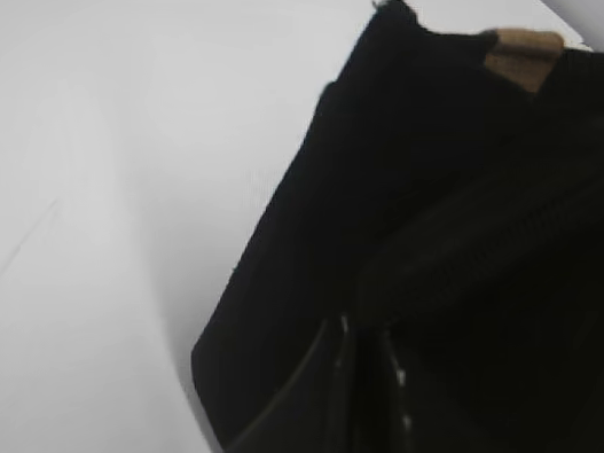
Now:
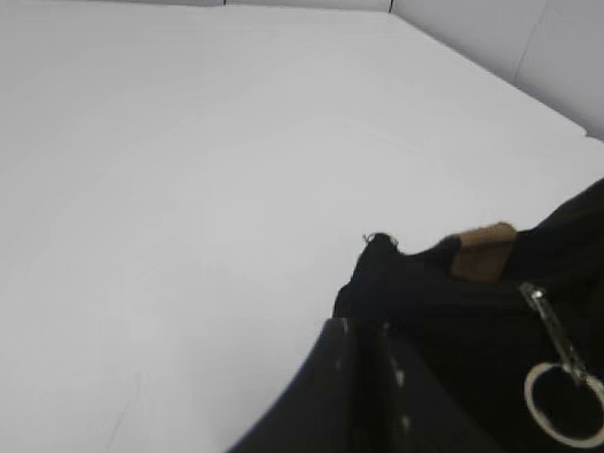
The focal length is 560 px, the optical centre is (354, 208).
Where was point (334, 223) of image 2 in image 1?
[311, 72]
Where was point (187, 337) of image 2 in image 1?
[117, 166]
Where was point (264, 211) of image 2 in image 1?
[229, 42]
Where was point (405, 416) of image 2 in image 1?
on the gripper
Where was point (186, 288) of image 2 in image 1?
[122, 110]
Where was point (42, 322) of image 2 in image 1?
out of view
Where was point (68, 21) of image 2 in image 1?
out of view
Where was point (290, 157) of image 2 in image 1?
out of view
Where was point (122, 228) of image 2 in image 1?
[49, 26]
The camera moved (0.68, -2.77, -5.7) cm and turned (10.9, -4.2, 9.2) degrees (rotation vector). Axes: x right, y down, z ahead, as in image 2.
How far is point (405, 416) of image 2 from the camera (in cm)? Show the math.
Same point in image 1: it moves with the camera, so can't triangulate
Depth ≈ 8.0 cm
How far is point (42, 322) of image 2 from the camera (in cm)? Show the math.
Same point in image 1: out of view, so can't triangulate
Depth ≈ 33.0 cm
